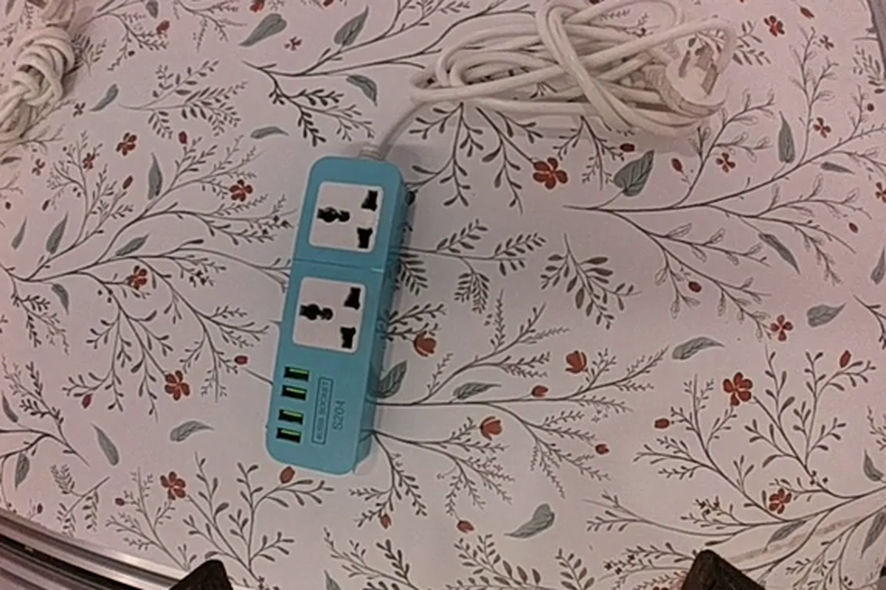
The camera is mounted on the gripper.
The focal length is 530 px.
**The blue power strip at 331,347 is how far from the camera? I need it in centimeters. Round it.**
25 centimeters

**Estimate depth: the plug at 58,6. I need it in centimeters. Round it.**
28 centimeters

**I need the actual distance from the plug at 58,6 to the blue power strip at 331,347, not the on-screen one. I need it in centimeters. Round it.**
35 centimeters

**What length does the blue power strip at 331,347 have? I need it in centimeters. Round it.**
16 centimeters

